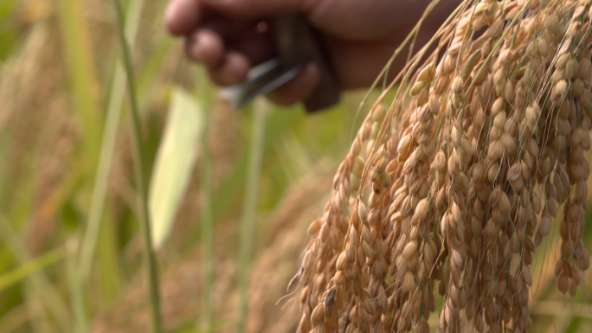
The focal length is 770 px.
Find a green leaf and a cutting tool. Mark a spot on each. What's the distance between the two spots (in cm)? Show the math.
Green leaf: pixel (174, 163), depth ≈ 61.9 cm
Cutting tool: pixel (291, 66), depth ≈ 58.6 cm
Gap across the image ≈ 12.0 cm
Depth gap = 61.9 - 58.6 = 3.3 cm
Distance = sqrt(gap across the image^2 + depth gap^2) = sqrt(12.0^2 + 3.3^2) = 12.4 cm
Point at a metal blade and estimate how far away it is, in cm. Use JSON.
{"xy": [264, 80], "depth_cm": 58.8}
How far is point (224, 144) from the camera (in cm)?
82.5
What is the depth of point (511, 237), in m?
0.375
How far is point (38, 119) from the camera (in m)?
0.823
